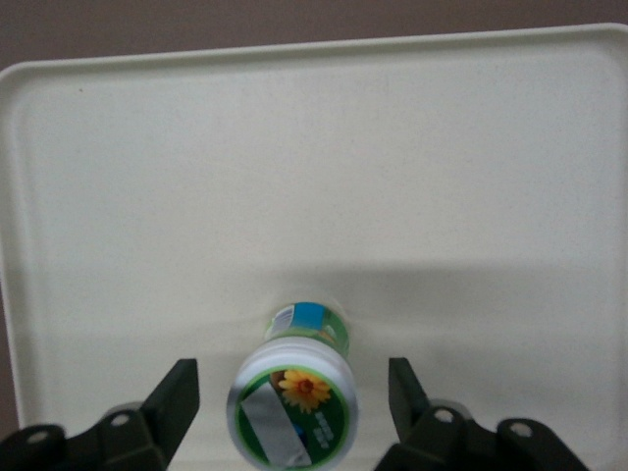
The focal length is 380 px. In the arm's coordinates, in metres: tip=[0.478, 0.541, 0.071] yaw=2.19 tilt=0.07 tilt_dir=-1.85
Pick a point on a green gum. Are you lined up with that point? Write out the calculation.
Green gum: at (293, 398)
Going straight down, the gripper lands at: (294, 365)
Offset right in the picture ≈ 0.000 m
Offset up in the picture ≈ -0.011 m
Picture right, in the arm's axes = (cos(yaw), sin(yaw)) = (cos(2.19), sin(2.19)) = (-0.580, 0.814)
Picture up, in the arm's axes = (-sin(yaw), cos(yaw)) = (-0.814, -0.580)
Move = offset right · picture right + offset up · picture up = 0.000 · (-0.580, 0.814) + (-0.011) · (-0.814, -0.580) = (0.009, 0.006) m
Goal = tip + move = (0.478, 0.541) + (0.009, 0.006) = (0.487, 0.547) m
Distance to move = √(0.009² + 0.006²) = 0.011 m
Lined up (within 0.02 m)? 0.011 < 0.02, so yes
